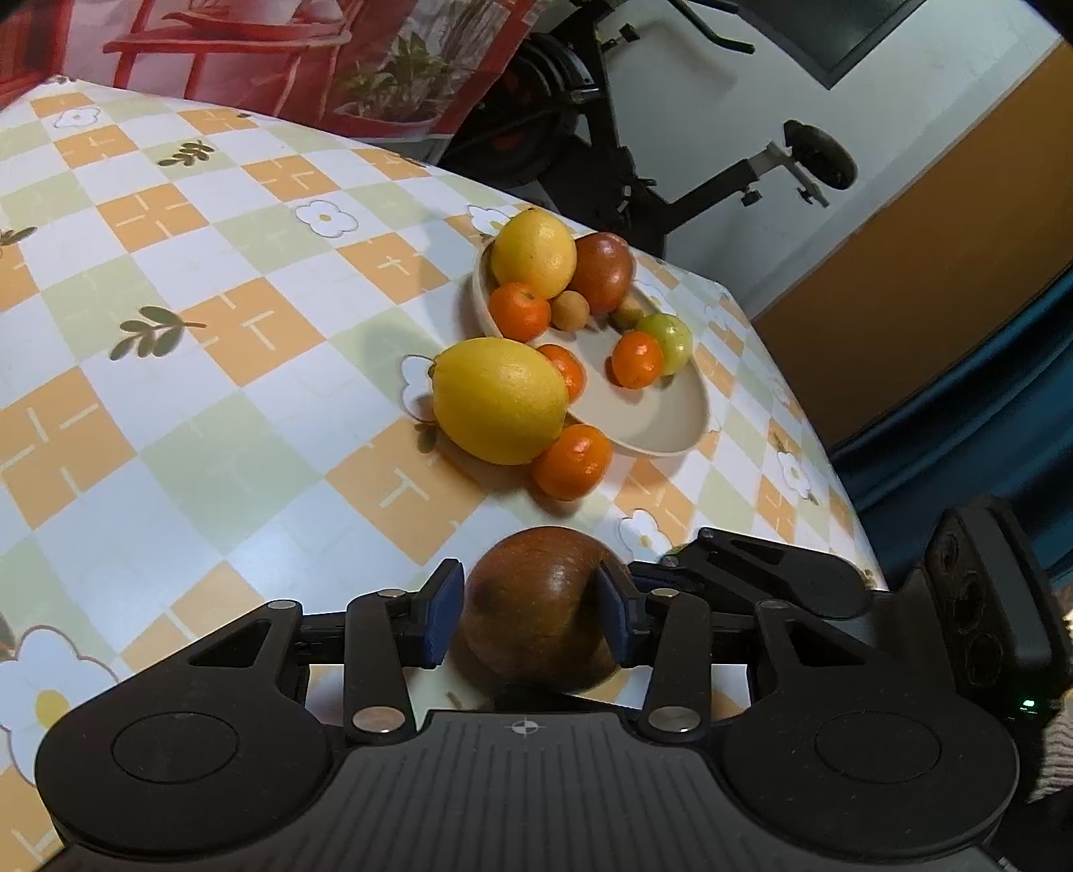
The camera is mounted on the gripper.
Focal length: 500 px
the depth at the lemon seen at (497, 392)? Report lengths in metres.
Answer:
0.210 m
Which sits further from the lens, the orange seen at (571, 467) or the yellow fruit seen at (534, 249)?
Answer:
the yellow fruit
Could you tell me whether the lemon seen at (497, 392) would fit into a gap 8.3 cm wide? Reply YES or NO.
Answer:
YES
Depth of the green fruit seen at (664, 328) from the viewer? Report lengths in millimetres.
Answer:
351 mm
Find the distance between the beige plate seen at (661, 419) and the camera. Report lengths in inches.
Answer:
13.8 in
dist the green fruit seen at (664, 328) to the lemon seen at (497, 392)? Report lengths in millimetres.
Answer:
193 mm
